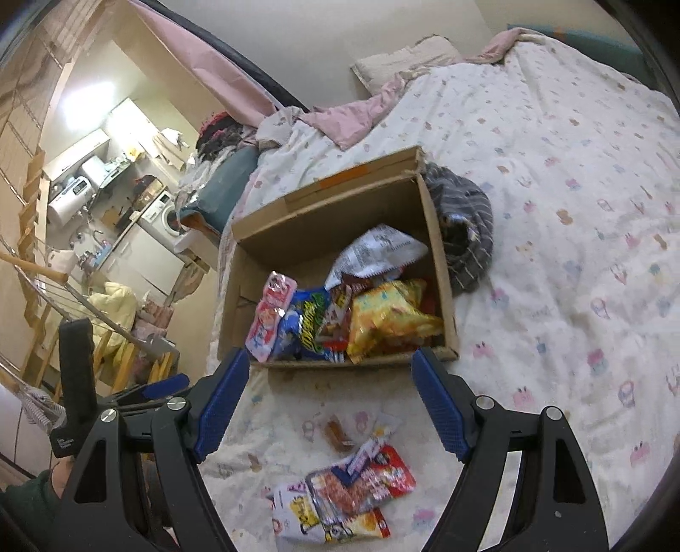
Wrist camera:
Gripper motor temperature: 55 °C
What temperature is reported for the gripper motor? The reported gripper motor temperature is 55 °C.
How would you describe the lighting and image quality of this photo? Dim indoor lighting, slightly soft and grainy
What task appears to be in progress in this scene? Packaged snacks appear to be being moved between the bed and a cardboard box.
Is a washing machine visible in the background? Yes, a white front-loading washing machine is visible in the background.
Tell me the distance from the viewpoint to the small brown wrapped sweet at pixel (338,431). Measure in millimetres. ~261 mm
